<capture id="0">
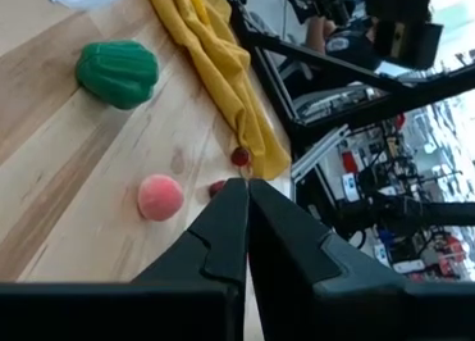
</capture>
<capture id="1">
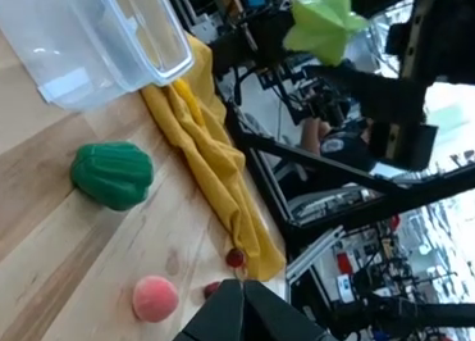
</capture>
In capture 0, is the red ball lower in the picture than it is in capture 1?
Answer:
no
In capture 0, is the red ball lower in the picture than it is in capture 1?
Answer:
no
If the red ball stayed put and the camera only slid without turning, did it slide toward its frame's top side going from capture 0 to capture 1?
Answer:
yes
